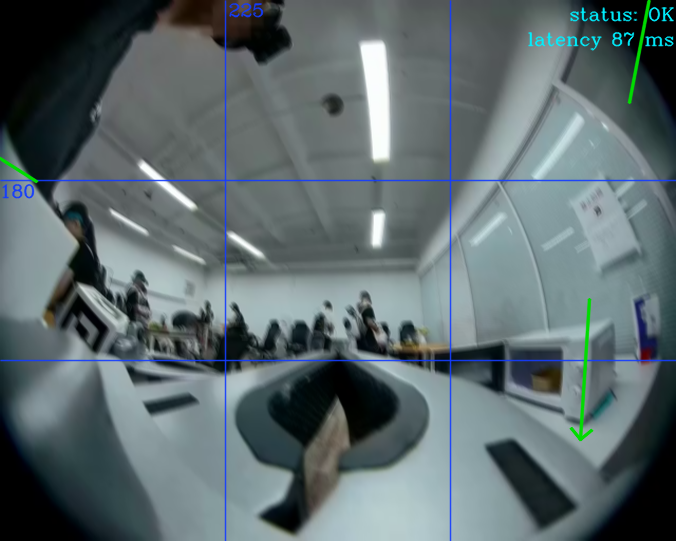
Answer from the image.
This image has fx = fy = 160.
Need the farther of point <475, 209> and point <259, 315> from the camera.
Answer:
Point <259, 315>
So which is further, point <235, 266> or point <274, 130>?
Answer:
Point <235, 266>
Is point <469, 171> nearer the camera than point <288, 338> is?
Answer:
Yes
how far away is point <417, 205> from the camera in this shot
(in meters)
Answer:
~3.09 meters
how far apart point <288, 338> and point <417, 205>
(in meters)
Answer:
~4.57 meters
